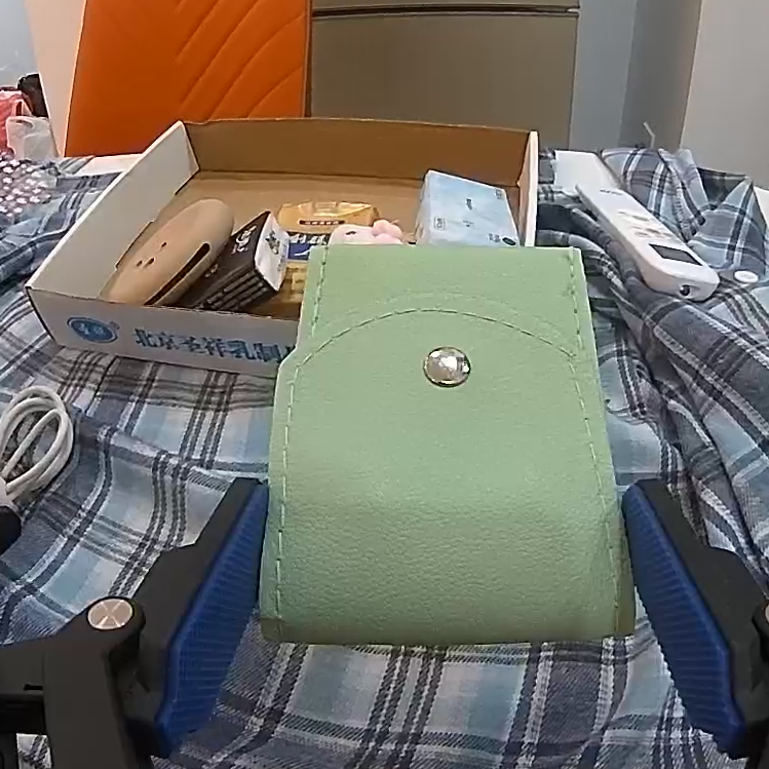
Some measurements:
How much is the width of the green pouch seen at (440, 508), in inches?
Close to 2.7 in.

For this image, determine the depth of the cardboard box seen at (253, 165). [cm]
Its depth is about 40.6 cm.

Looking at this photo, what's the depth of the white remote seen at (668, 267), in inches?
The depth is 11.1 in.

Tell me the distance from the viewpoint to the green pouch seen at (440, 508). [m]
I'd estimate 0.115 m.

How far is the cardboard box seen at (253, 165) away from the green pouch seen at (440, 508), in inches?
Somewhere around 13.8 in.

